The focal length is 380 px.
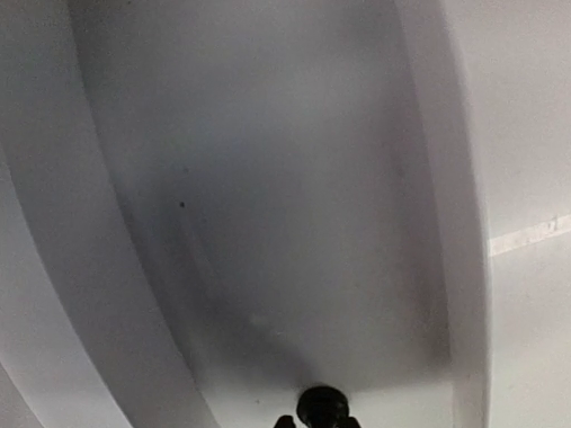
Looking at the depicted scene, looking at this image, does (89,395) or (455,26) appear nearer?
(455,26)

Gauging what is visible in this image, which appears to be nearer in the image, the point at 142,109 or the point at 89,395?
the point at 142,109

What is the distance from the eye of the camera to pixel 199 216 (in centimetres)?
9.1

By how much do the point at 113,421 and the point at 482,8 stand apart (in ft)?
0.578

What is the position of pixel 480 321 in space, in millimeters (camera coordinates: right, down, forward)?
(51, 28, 88)

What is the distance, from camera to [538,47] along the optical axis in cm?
6.7

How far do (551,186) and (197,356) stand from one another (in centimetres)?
10.7

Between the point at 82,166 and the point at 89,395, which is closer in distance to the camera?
the point at 82,166

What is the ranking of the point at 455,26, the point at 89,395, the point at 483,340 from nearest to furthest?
the point at 455,26, the point at 483,340, the point at 89,395

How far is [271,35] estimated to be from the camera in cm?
7.6

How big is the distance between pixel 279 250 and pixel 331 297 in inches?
0.70

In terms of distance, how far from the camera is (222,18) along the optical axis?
77 mm

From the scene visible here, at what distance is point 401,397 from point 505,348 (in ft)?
0.111

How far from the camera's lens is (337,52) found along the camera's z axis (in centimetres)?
7.6

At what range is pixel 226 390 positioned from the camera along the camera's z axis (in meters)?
0.107

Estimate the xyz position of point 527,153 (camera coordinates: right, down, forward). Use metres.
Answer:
(0.055, -0.015, 0.074)

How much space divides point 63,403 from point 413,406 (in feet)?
0.445

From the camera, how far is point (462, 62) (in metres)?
0.072

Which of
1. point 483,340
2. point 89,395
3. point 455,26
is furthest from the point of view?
point 89,395

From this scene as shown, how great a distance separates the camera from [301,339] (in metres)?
0.097

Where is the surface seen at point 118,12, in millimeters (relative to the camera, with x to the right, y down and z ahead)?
(-42, -50, 79)

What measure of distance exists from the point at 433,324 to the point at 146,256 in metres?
0.078

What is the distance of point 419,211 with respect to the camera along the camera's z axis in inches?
3.26
